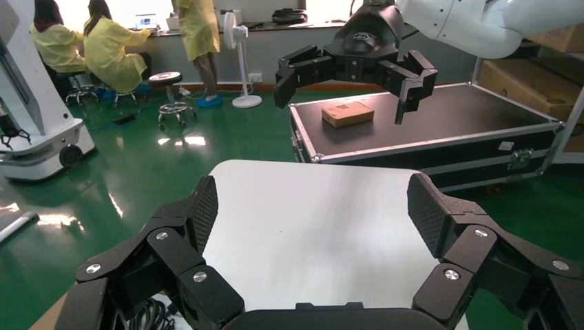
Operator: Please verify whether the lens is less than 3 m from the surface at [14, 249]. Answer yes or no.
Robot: Yes
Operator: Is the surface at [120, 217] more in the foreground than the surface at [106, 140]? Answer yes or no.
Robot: Yes
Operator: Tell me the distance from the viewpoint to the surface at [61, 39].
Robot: Approx. 3.29 m
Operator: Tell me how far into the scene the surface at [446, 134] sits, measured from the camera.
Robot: Approx. 1.46 m
